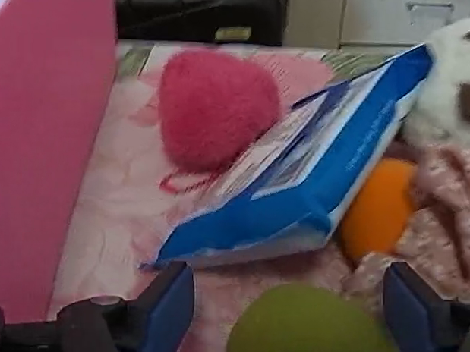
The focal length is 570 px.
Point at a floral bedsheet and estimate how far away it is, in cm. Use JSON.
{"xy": [111, 205], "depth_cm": 23.4}
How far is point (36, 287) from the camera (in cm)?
16.9
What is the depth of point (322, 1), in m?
1.019
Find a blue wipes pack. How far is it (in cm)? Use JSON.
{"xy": [300, 168], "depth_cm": 18.7}
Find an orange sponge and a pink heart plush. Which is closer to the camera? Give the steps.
Orange sponge: pixel (376, 211), depth ≈ 19.9 cm
Pink heart plush: pixel (214, 115), depth ≈ 24.8 cm
Compare the depths: 19.9 < 24.8
Closer to the camera: orange sponge
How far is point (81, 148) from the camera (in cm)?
23.6
